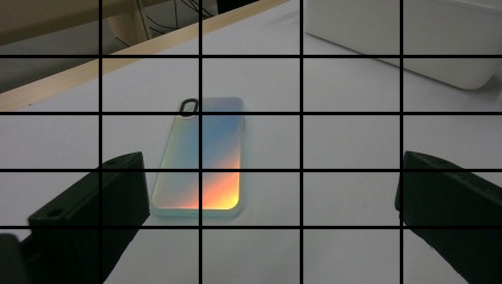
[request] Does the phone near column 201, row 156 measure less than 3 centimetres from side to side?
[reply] no
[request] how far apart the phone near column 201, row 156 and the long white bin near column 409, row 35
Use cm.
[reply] 29.9 centimetres
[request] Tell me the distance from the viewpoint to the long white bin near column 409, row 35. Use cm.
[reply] 32.3 centimetres
